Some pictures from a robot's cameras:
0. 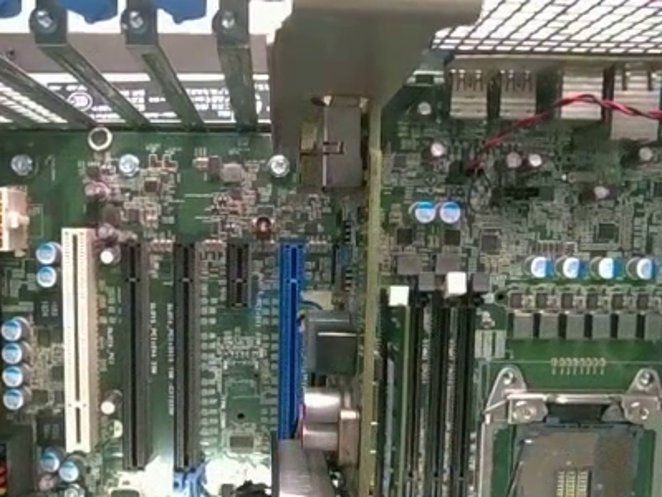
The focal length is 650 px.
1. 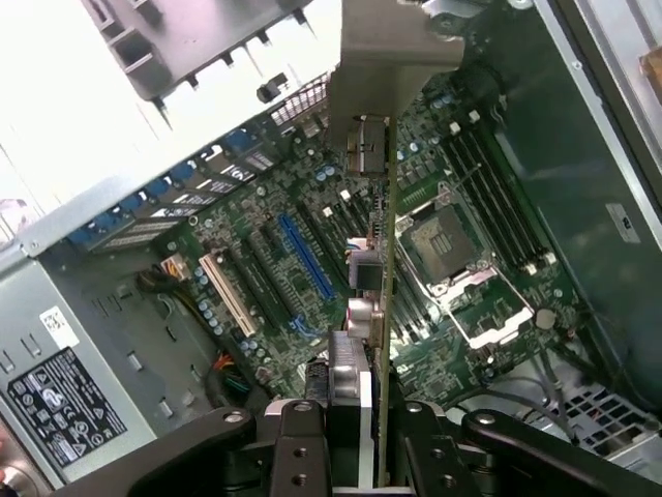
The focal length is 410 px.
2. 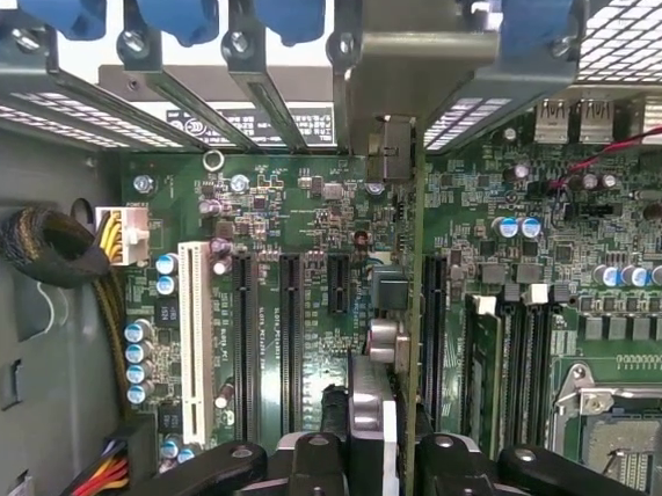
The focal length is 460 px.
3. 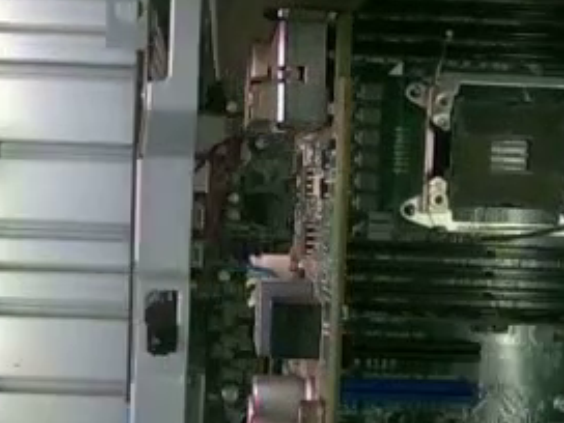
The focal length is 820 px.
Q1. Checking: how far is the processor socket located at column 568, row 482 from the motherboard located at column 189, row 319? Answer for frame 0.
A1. Close to 16.7 cm.

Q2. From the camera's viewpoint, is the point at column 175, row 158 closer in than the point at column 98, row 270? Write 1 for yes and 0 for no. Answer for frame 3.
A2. 1

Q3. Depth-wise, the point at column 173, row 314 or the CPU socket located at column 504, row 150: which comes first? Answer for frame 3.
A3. The point at column 173, row 314 is closer to the camera.

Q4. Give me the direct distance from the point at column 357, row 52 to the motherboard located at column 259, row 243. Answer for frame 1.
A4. Roughly 31.5 cm in a straight line.

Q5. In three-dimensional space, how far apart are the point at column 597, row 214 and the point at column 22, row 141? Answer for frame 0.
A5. I'd say 22.6 cm.

